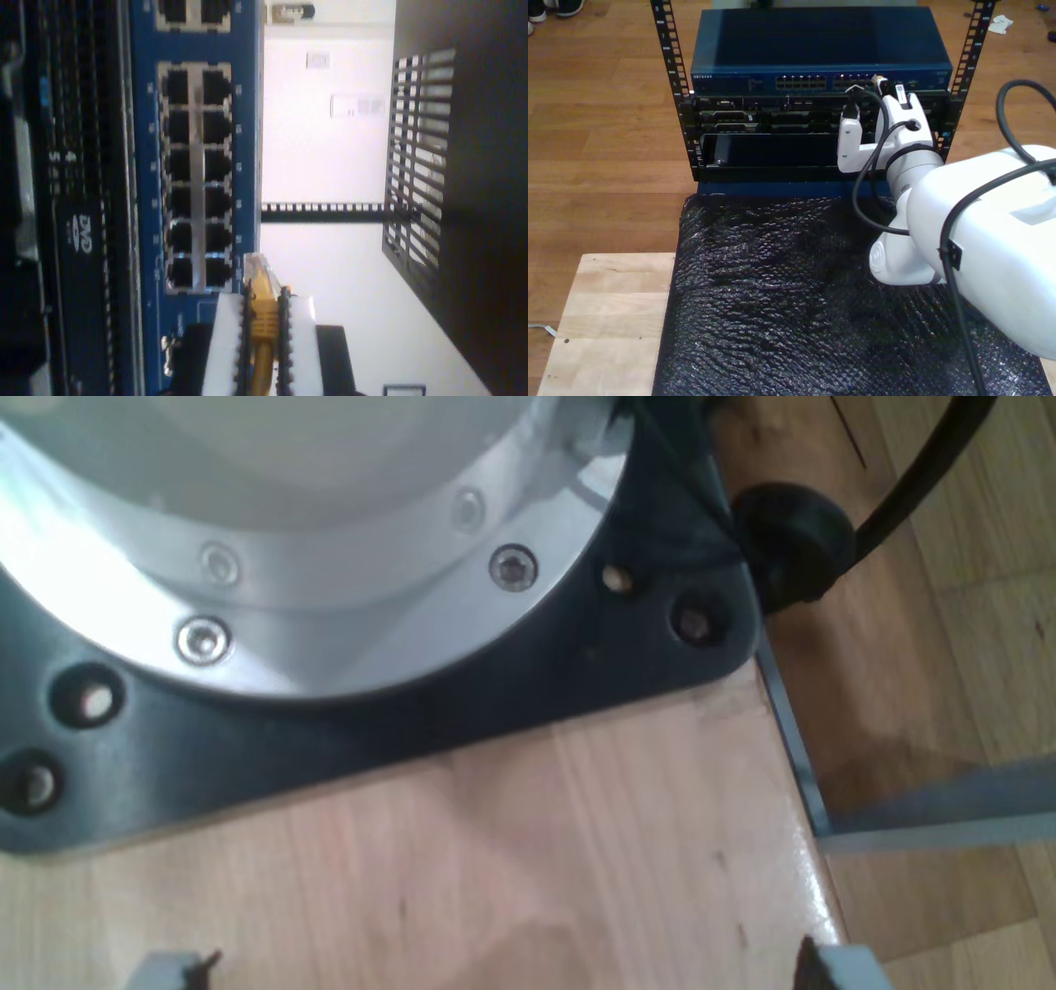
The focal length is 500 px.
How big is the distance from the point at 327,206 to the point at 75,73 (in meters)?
0.792

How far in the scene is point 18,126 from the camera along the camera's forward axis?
0.166m

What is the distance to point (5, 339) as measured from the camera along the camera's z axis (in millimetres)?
184

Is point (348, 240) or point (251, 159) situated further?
point (348, 240)

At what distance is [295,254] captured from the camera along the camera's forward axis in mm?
3937

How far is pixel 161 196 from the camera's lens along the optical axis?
0.187 meters

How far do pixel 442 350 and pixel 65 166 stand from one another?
461.5cm

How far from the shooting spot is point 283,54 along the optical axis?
10.986ft

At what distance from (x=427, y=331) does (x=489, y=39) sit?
418.1 cm

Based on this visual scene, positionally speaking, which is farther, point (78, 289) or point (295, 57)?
point (295, 57)

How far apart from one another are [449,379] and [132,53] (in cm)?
487.1

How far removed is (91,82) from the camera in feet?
0.549

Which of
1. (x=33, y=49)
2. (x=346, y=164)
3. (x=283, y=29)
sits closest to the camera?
(x=33, y=49)

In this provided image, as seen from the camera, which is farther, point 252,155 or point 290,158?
point 290,158

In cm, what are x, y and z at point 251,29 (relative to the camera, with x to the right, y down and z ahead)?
(-0.6, -5.8, 17.6)

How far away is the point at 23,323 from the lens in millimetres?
183

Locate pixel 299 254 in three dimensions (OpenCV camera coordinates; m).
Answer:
(0.227, 0.451, 3.934)

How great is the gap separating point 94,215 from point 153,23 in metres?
0.070

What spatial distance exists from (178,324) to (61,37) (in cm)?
11.2

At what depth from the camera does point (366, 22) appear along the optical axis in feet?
12.583

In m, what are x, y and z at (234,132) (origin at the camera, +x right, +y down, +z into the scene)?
(-0.013, -0.023, 0.183)

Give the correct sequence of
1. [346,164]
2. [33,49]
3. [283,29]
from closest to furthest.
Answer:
1. [33,49]
2. [346,164]
3. [283,29]

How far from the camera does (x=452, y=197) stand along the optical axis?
398 mm
